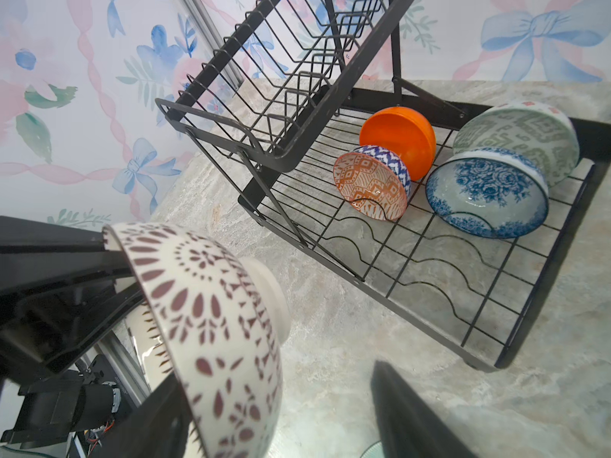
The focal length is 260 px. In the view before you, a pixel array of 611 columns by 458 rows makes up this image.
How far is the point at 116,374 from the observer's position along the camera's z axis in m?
0.450

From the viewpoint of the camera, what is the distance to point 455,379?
309 mm

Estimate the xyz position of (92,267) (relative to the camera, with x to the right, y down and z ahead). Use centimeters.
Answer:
(-9.6, 1.6, 10.7)

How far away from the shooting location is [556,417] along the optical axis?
275mm

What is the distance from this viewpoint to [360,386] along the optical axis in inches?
13.13

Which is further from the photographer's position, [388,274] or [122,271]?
[388,274]

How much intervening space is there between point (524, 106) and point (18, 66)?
0.784 meters

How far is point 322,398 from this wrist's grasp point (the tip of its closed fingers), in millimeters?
294

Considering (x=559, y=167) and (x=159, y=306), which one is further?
(x=559, y=167)

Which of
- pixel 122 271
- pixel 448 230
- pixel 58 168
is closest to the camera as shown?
pixel 122 271

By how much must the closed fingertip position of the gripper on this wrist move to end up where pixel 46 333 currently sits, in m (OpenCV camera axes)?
(-0.115, -0.004, 0.018)

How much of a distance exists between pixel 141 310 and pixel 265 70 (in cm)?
72.1

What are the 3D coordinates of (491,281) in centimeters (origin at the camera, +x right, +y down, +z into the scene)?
(22.7, 6.1, 33.9)

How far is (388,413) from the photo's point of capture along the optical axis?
0.084 m

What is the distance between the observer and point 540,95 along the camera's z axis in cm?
42.4

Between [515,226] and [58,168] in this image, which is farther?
[58,168]

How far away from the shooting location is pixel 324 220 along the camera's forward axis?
45.5 cm

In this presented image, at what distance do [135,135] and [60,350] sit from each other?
2.140 feet

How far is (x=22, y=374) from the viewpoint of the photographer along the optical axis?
0.106 meters

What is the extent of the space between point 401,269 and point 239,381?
330mm

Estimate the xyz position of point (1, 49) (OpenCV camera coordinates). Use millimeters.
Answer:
(-532, -297, 401)

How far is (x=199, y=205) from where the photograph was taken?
1.924 feet

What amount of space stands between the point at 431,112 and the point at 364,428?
0.426 meters

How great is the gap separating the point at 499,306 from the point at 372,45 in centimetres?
30.6

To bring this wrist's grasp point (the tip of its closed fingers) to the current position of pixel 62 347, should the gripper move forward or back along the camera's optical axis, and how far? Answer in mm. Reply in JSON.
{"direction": "forward", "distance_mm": 21}

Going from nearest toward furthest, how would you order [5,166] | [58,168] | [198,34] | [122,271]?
[122,271], [5,166], [58,168], [198,34]

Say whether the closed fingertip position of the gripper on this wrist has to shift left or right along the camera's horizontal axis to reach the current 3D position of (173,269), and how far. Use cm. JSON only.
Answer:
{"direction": "left", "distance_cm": 3.0}
